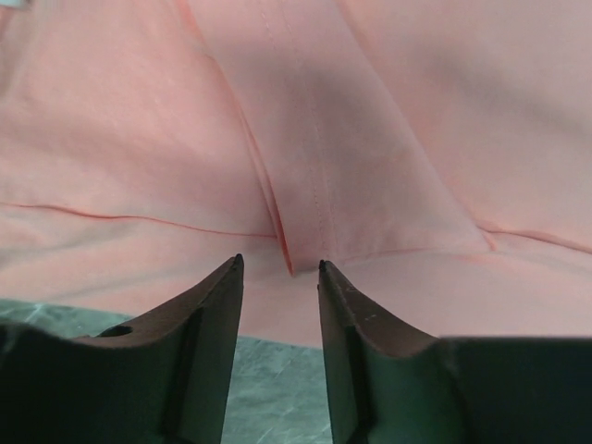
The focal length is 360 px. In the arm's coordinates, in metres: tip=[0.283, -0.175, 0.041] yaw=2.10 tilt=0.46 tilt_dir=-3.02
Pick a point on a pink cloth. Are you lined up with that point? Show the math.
Pink cloth: at (401, 141)
Where the gripper would land: (273, 239)
Error right in the picture ≈ 0.057 m
Error up in the picture ≈ 0.046 m
Picture right, in the arm's axes = (cos(yaw), sin(yaw)) = (cos(2.10), sin(2.10)) = (-0.505, 0.863)
Picture up, in the arm's axes = (-sin(yaw), cos(yaw)) = (-0.863, -0.505)
Move = error right · picture right + error up · picture up = 0.057 · (-0.505, 0.863) + 0.046 · (-0.863, -0.505) = (-0.068, 0.026) m
New position = tip + move = (0.283, -0.175) + (-0.068, 0.026) = (0.215, -0.149) m
Distance to move = √((-0.068)² + 0.026²) = 0.073 m
Lined up (within 0.02 m)? 0.073 ≥ 0.02, so no
